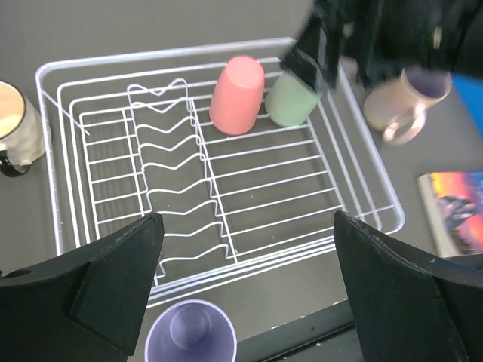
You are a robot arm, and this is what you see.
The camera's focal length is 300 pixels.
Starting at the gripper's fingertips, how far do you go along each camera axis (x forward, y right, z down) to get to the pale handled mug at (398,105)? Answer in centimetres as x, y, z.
[33.0, 24.9, -14.4]
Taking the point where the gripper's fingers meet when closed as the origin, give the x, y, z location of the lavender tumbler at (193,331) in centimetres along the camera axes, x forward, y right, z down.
[24.8, -7.1, 18.4]
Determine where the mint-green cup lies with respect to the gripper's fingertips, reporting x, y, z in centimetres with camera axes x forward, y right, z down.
[29.9, 6.8, -14.0]
